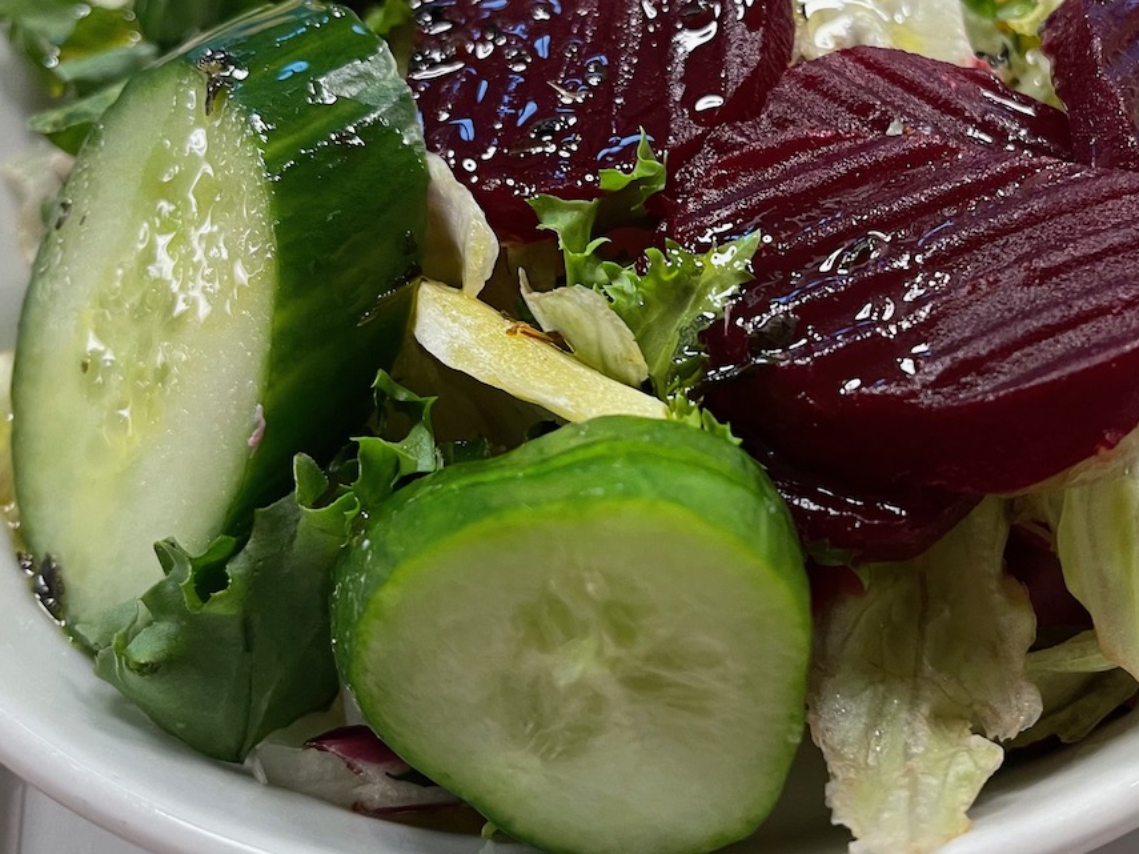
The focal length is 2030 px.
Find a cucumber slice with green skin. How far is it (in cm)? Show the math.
Location: (211, 295)
Endpoints: (61, 613), (349, 13)
Apparent size = √((349 − 61)² + (613 − 13)²) = 666 px
Actual size ≈ 6.6 cm
Depth = focal length × actual size / apparent size = 2030 × 6.6 / 666 = 20.1 cm
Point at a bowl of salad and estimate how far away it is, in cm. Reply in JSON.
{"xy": [649, 355], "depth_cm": 20.1}
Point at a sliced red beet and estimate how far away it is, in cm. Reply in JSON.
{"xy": [930, 289], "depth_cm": 19.5}
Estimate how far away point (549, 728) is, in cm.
18.3
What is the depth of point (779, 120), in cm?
21.2
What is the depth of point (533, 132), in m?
0.21
